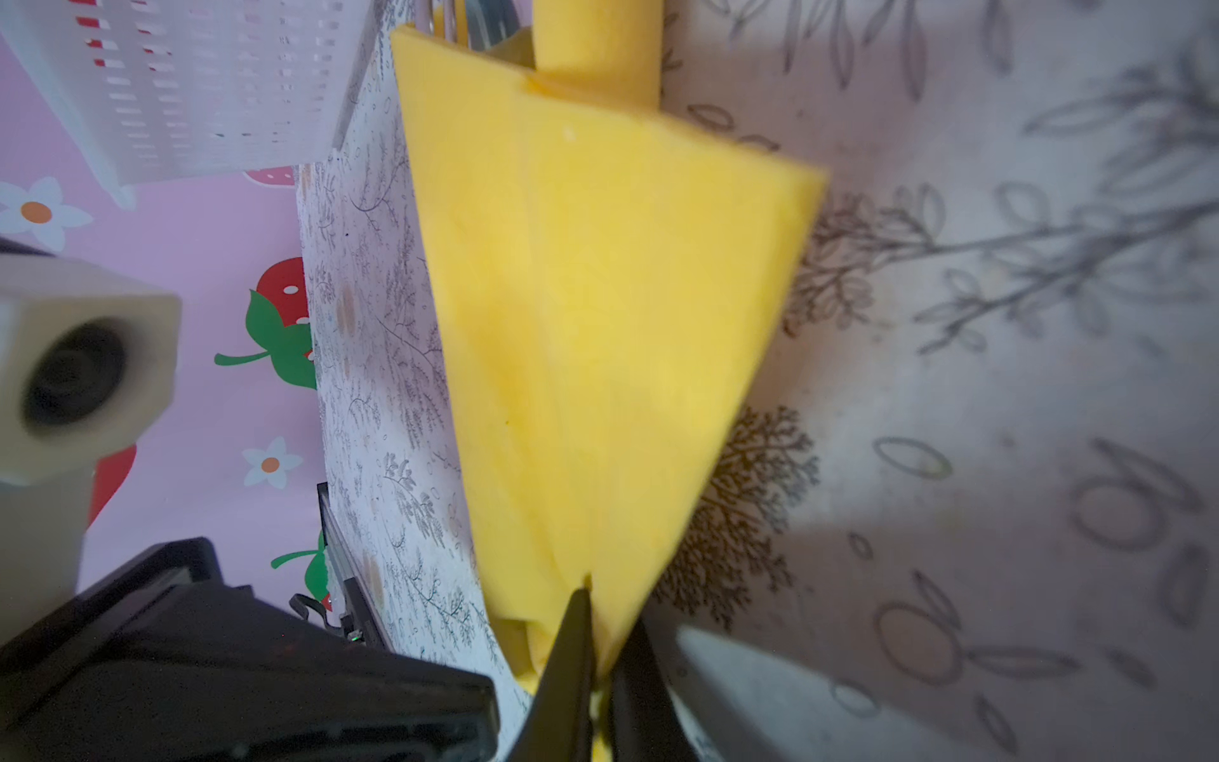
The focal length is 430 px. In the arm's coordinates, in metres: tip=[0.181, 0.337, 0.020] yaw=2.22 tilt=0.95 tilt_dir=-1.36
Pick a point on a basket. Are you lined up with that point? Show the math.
Basket: pixel (184, 88)
Where the gripper would land if lowered vertically: (625, 601)
Error right in the picture ~ -0.197 m
Error up in the picture ~ 0.154 m
Picture right, in the arm's axes = (cos(yaw), sin(yaw)) = (cos(2.22), sin(2.22)) = (-0.605, 0.797)
Picture up, in the arm's axes = (-sin(yaw), cos(yaw)) = (-0.797, -0.605)
Move = error right * picture right + error up * picture up = -0.197 * (-0.605, 0.797) + 0.154 * (-0.797, -0.605) = (-0.004, -0.250) m
Goal = tip + move = (0.181, 0.337) + (-0.004, -0.250) = (0.177, 0.087) m
Distance to move = sqrt((-0.004)**2 + (-0.250)**2) = 0.250 m
Lined up (within 0.02 m)? 0.250 >= 0.02, so no
